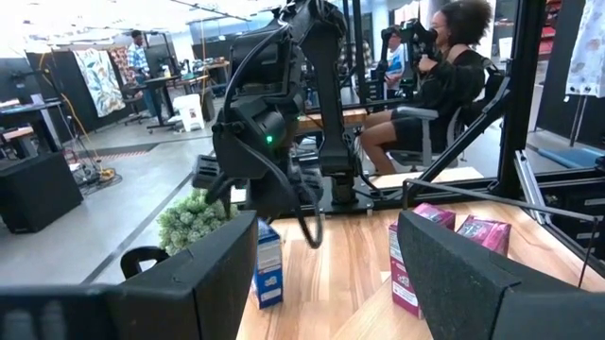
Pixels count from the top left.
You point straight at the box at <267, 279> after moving seven centimetres to the left and twenty-six centimetres down.
